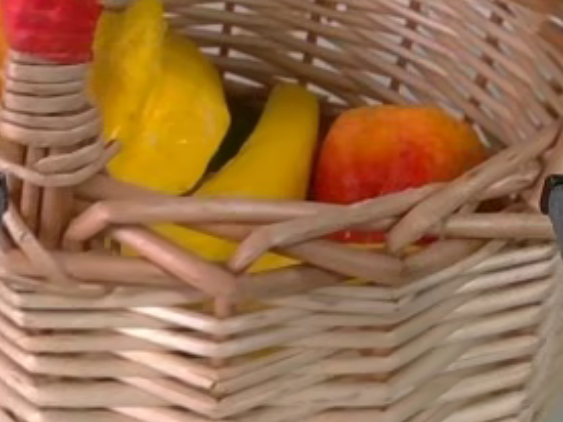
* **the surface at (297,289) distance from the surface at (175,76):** 13 centimetres
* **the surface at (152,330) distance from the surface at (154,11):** 14 centimetres
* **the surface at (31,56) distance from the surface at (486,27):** 18 centimetres
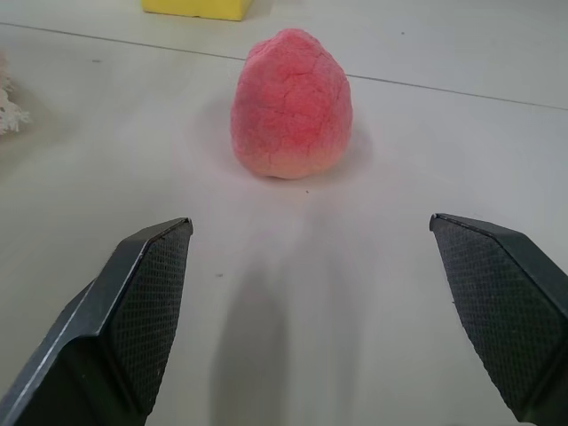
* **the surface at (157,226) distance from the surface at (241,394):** 6 centimetres
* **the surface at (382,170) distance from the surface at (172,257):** 13 centimetres
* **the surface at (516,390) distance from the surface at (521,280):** 2 centimetres
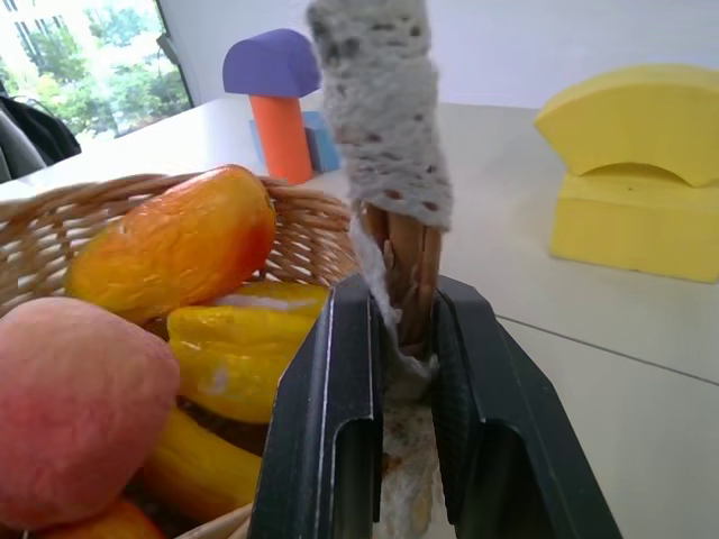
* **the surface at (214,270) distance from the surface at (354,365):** 14 centimetres
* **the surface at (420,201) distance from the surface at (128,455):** 12 centimetres
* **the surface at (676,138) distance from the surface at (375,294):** 28 centimetres
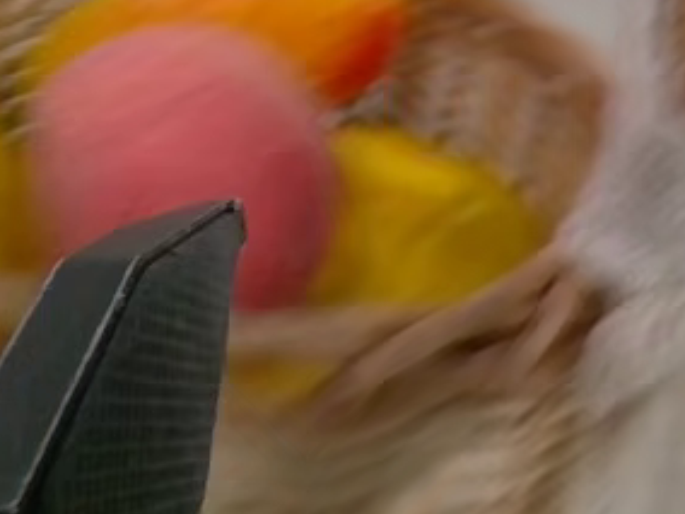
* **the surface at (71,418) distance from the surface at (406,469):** 9 centimetres
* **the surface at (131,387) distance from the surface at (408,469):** 8 centimetres
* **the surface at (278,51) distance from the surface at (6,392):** 17 centimetres
